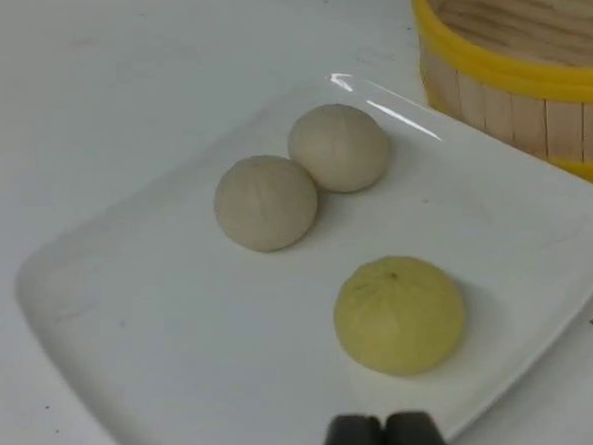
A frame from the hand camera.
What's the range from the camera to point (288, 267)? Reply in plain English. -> Roughly 45.0 centimetres.
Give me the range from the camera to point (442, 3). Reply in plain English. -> Roughly 54.7 centimetres.
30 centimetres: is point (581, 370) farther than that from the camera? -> yes
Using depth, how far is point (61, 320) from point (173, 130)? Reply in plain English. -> Best guess: 15.9 centimetres.
